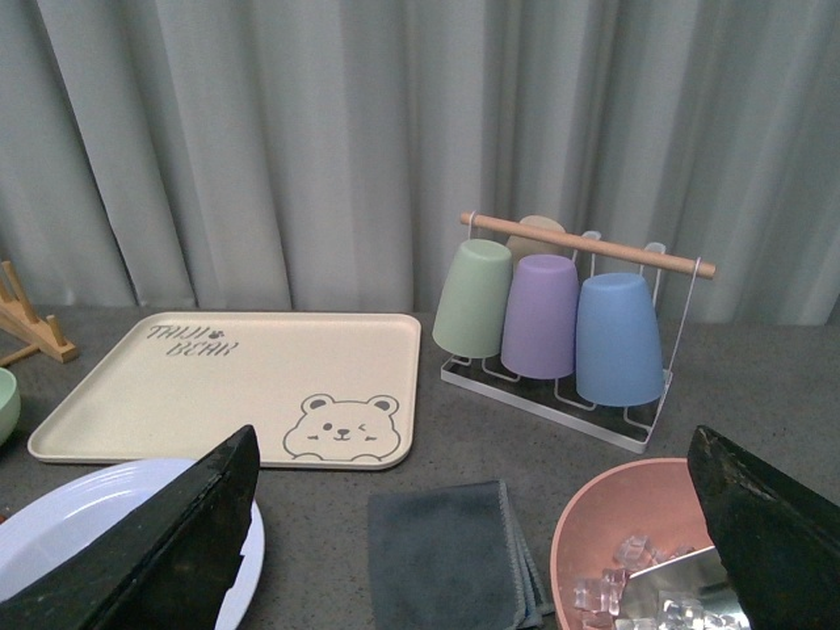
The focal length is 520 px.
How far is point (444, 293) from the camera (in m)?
0.553
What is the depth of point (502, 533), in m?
0.410
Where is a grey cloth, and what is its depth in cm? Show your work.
Pixel: (446, 551)
Edges: (367, 569), (529, 553)
Span in the image = sqrt((529 - 367)^2 + (569 - 553)^2) = 163 px
Real span ≈ 12.3 cm
Distance = focal length * real span / span in the image = 520 * 12.3 / 163 = 39.2 cm
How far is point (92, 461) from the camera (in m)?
0.497
